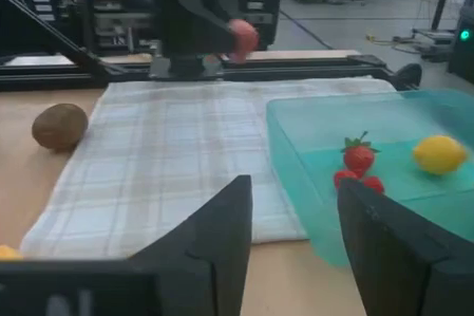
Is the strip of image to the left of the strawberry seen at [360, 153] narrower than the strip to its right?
No.
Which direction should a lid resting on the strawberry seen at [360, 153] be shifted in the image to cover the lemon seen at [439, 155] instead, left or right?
Right.
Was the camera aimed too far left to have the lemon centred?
Yes.
